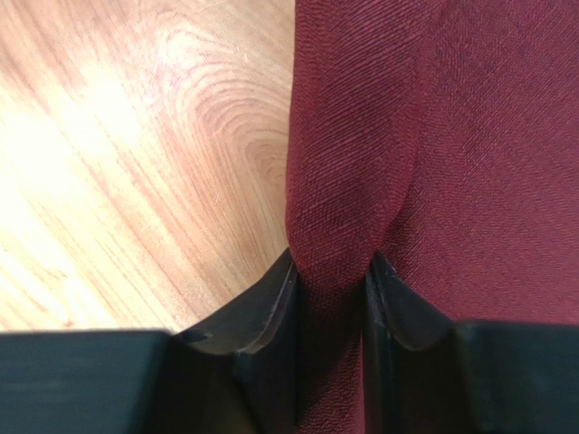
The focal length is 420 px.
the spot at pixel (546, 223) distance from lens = 6 inches.
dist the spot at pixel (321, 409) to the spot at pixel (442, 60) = 5 inches.
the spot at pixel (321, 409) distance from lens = 5 inches.
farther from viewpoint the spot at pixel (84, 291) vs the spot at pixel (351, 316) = The spot at pixel (84, 291).
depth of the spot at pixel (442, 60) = 6 inches.
